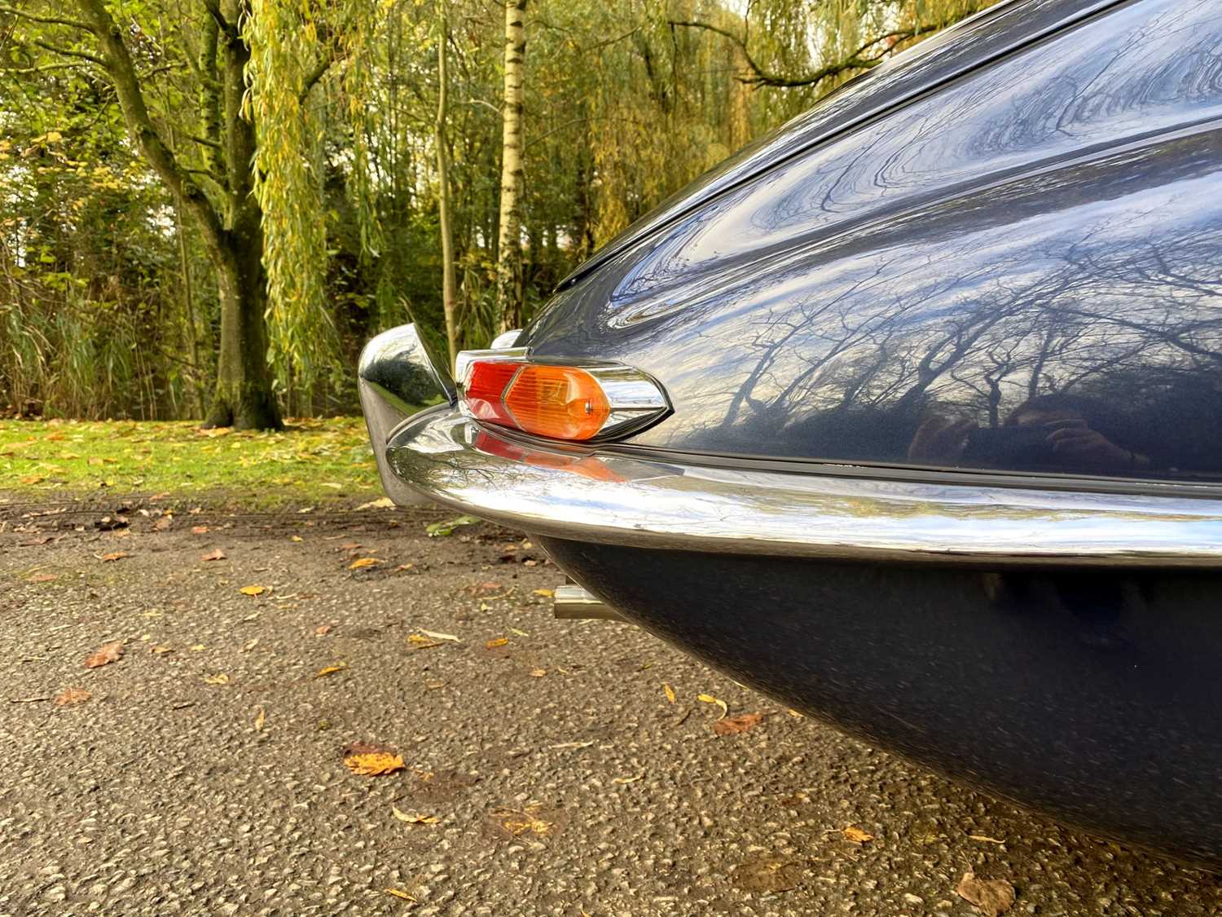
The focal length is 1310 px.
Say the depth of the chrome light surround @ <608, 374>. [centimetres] Approx. 116.7 cm
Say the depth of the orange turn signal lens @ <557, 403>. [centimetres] Approx. 119.7 cm
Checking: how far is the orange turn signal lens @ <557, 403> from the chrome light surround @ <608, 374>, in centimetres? Approx. 6.0 cm
